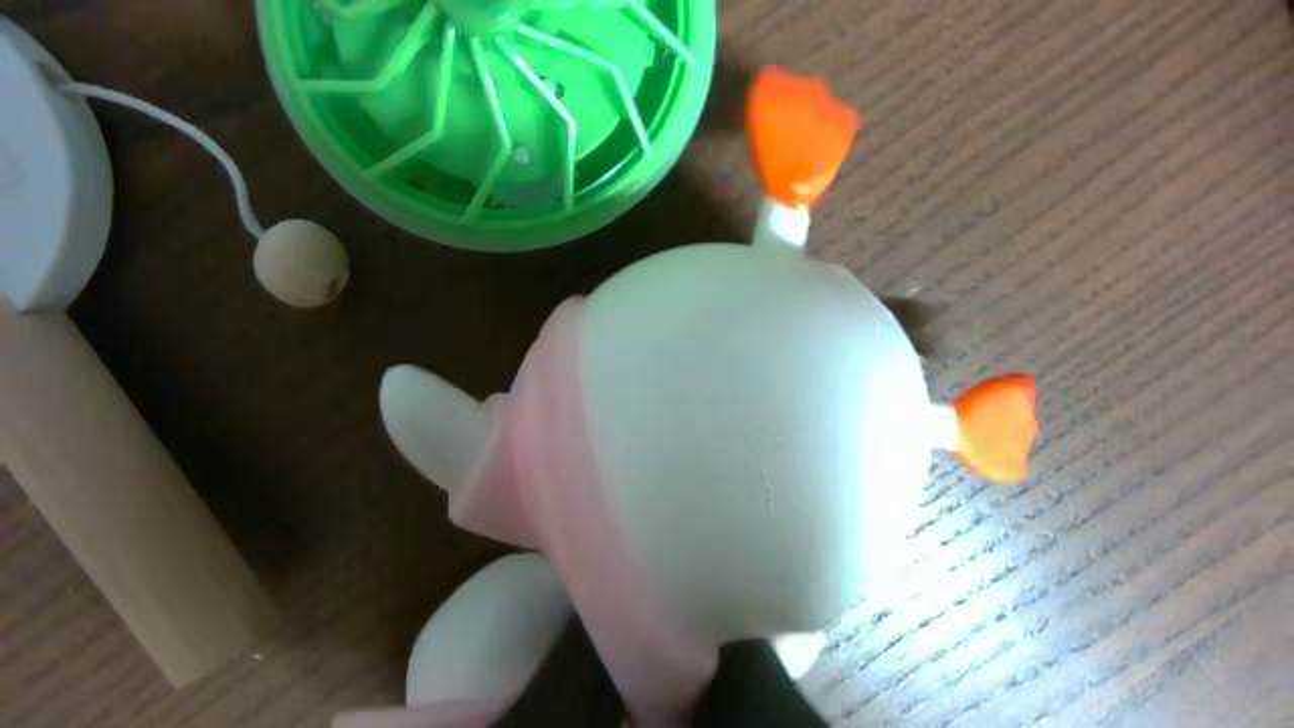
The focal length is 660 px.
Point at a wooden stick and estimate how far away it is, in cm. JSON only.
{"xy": [112, 516], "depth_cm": 8.7}
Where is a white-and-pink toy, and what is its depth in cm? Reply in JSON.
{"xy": [749, 486], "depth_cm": 6.6}
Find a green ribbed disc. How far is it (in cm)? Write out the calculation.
Pixel: (486, 92)
Endpoints: (294, 126), (694, 126)
Size in pixels = 694 - 294 = 400 px
Real size: about 4.6 cm
Depth = focal length * real size / size in pixels = 660 * 4.6 / 400 = 7.6 cm
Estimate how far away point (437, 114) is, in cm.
7.3
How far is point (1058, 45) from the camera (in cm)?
10.7
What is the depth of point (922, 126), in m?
0.107
